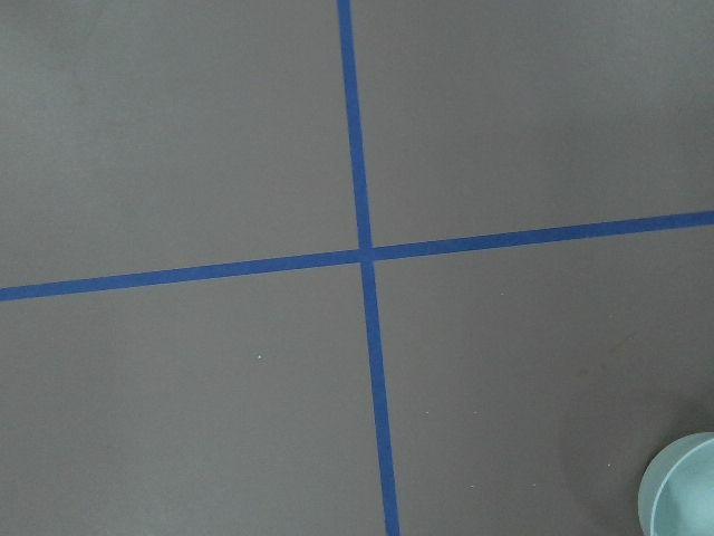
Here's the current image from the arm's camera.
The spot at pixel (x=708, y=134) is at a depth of 14.7 inches.
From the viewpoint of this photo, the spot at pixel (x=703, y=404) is 14.3 inches away.
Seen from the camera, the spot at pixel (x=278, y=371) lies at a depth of 15.1 inches.
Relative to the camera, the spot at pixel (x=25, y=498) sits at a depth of 15.4 inches.
